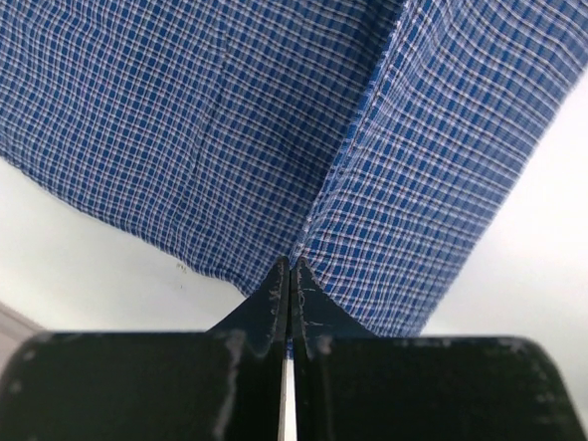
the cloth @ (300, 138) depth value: 221 mm
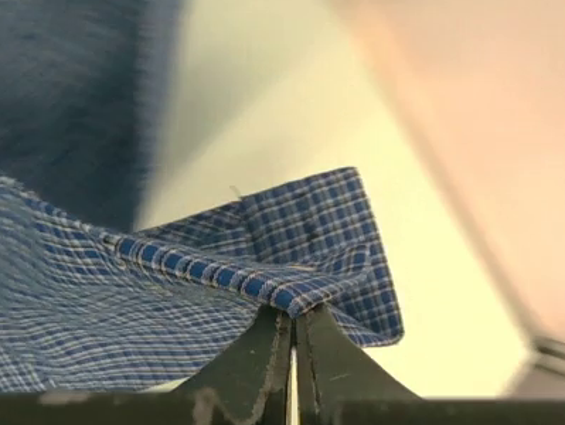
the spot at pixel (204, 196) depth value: 400 mm
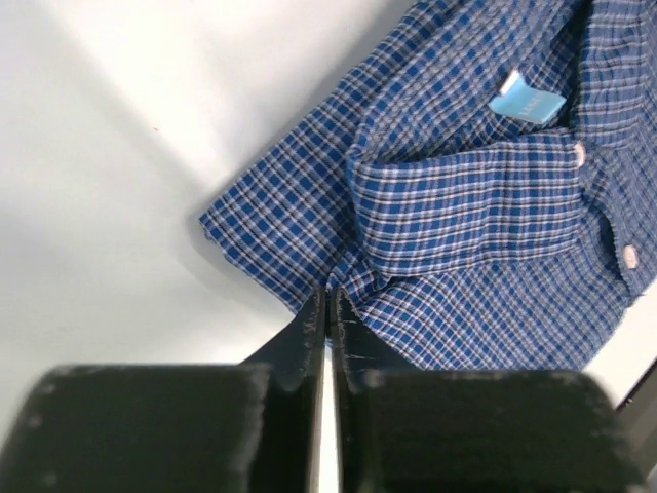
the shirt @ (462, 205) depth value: 165 mm
